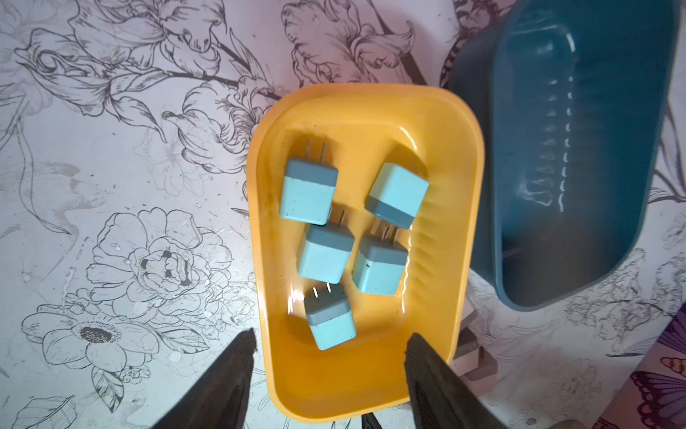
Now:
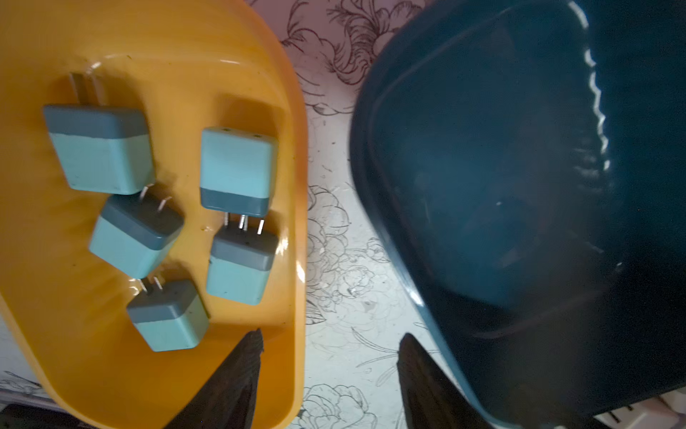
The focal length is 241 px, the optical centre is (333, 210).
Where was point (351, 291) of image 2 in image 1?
[232, 318]
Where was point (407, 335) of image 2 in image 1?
on the gripper
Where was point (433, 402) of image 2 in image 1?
on the gripper
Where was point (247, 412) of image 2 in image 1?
on the gripper
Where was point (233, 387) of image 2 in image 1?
on the gripper
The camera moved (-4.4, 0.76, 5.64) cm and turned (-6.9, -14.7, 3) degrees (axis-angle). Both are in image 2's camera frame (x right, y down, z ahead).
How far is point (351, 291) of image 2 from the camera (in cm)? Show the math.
In image 1: (232, 318)
Lens distortion: small, but non-square pixels can throw off triangulation
Depth ≈ 20.4 cm
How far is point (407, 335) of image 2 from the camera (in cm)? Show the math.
In image 1: it moves with the camera, so can't triangulate
Depth ≈ 8.8 cm
